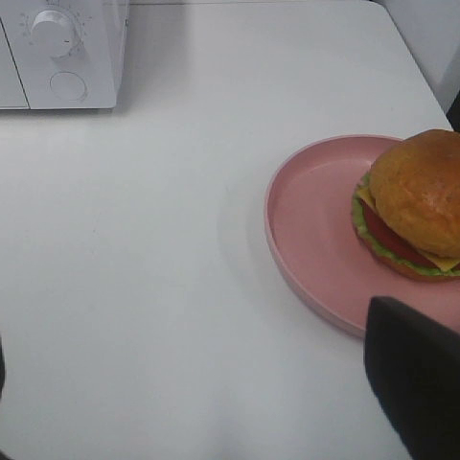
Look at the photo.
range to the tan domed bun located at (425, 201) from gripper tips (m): 0.277
